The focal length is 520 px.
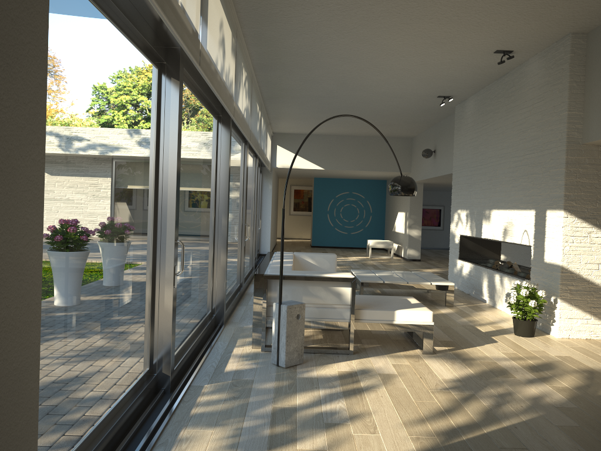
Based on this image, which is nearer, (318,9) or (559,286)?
(318,9)

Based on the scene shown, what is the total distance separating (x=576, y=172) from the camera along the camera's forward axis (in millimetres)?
5200

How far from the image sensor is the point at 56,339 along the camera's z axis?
2.00m

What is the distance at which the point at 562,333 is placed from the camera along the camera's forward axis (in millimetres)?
5235

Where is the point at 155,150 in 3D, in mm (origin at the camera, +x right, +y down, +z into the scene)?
(-912, -430, 3283)

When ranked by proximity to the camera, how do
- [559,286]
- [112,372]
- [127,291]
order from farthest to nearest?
[559,286] > [127,291] > [112,372]

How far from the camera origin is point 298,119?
10.8m

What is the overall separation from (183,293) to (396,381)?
5.50ft

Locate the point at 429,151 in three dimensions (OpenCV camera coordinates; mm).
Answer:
(2643, -1368, 10630)

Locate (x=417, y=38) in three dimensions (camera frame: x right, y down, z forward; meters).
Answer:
(1.23, -1.91, 5.51)

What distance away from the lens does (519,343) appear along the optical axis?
4.94m

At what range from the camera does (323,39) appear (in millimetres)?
5638

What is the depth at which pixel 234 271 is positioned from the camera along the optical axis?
6385mm

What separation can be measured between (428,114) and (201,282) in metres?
6.61

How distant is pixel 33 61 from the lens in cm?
132

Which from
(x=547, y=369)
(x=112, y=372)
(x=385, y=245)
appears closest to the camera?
(x=112, y=372)

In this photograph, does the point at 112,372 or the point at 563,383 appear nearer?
the point at 112,372

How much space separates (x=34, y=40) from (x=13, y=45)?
0.11 meters

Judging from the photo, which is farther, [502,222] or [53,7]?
[502,222]

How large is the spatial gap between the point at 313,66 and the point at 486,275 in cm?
370

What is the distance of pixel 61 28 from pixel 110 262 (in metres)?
1.11

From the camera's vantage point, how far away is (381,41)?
5.64m

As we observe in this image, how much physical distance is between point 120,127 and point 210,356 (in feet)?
7.24
